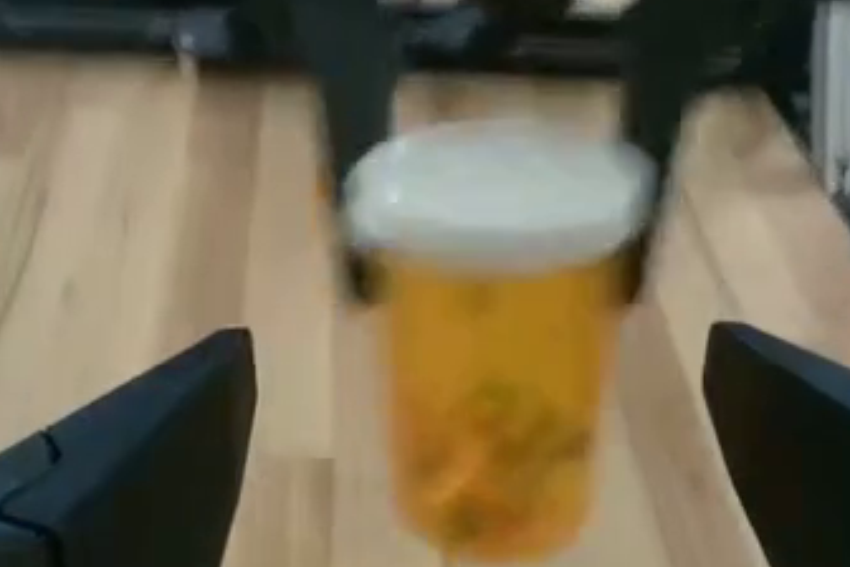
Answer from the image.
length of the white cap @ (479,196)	42 mm.
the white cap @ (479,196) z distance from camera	114 mm.
